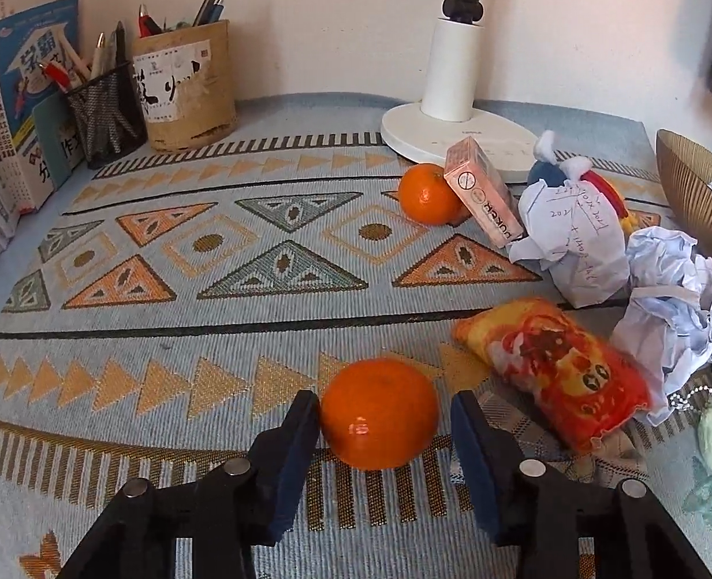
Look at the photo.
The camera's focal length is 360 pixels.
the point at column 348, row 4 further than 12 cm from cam yes
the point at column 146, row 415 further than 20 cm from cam no
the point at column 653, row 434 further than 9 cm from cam yes
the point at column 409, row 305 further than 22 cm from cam no
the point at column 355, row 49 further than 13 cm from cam yes
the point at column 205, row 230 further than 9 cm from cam yes
